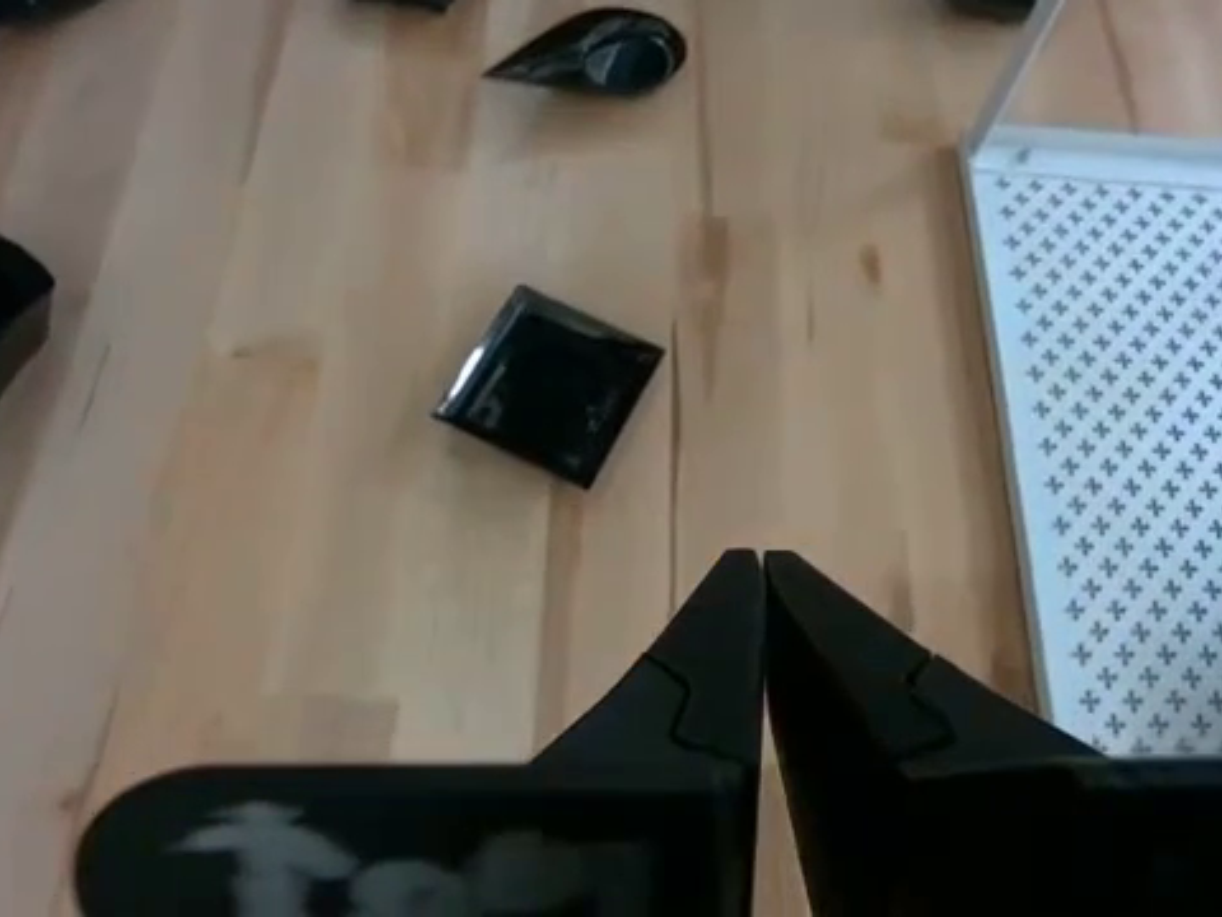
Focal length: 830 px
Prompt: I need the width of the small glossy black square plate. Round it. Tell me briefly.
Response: My estimate is 2 inches.

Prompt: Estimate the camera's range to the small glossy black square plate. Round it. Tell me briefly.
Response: Looks like 12 inches.

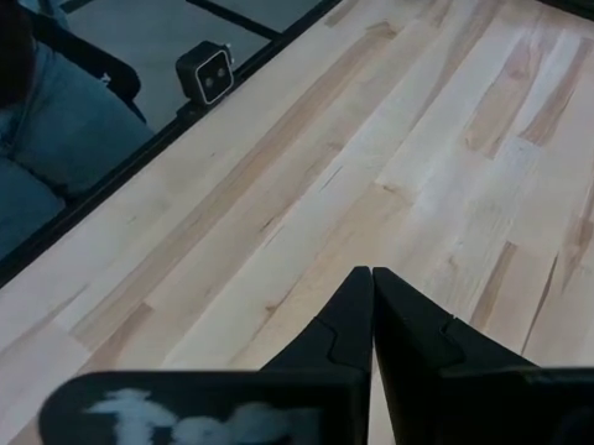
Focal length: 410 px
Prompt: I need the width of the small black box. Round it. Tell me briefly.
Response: My estimate is 2 inches.

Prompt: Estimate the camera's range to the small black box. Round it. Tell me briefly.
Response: Looks like 15 inches.

